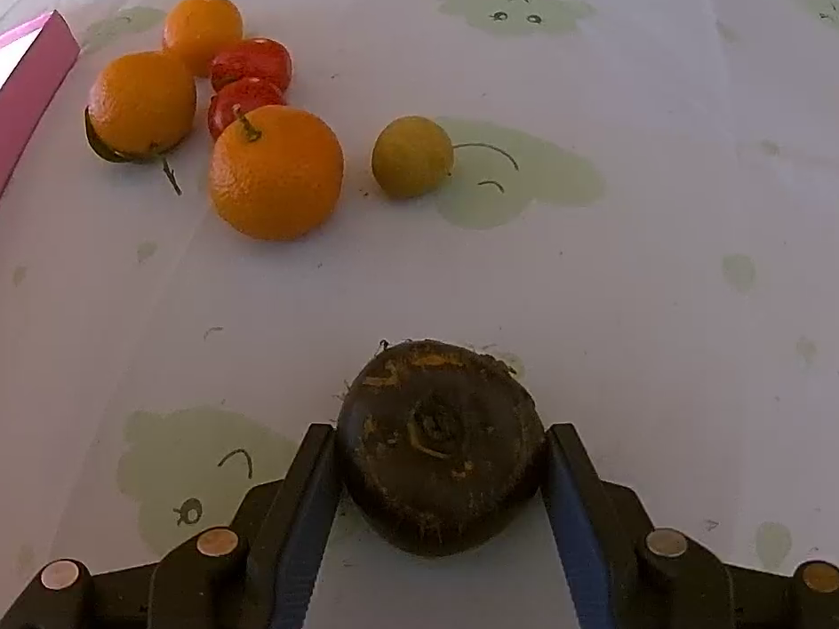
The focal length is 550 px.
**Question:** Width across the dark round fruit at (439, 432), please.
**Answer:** 40 mm.

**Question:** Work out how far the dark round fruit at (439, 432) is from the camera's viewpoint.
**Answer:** 104 mm.

